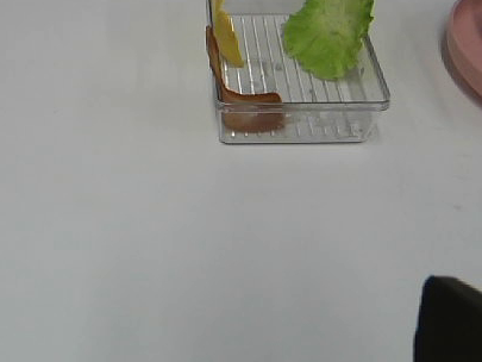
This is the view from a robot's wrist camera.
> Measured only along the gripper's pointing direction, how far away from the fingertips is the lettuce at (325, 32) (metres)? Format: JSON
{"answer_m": 0.417}
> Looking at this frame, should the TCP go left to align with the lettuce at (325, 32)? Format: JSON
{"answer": false}
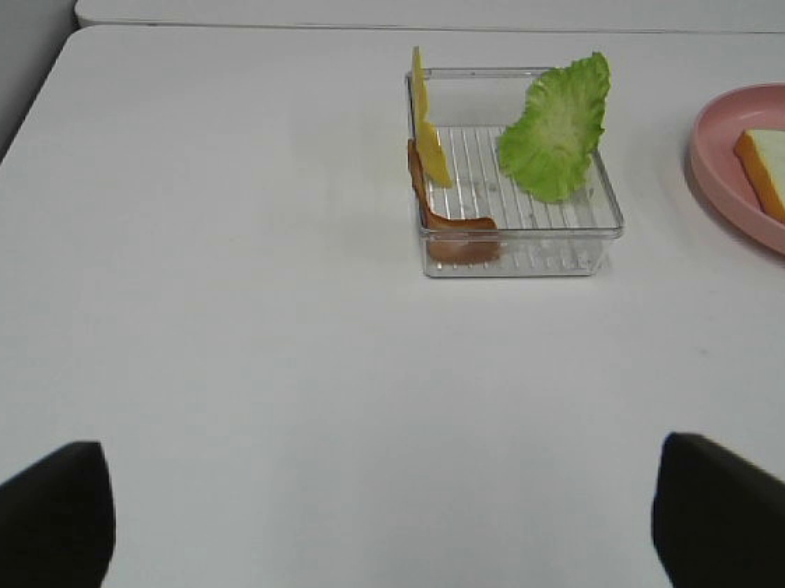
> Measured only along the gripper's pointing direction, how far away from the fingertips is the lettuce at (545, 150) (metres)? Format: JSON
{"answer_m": 0.417}
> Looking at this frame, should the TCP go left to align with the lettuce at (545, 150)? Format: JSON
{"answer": false}
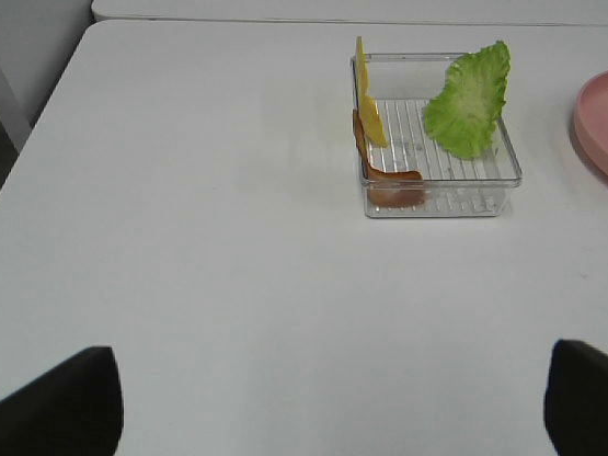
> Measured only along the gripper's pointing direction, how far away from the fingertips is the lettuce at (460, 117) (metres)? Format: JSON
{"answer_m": 0.417}
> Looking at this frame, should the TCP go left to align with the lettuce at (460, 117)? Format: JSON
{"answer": false}
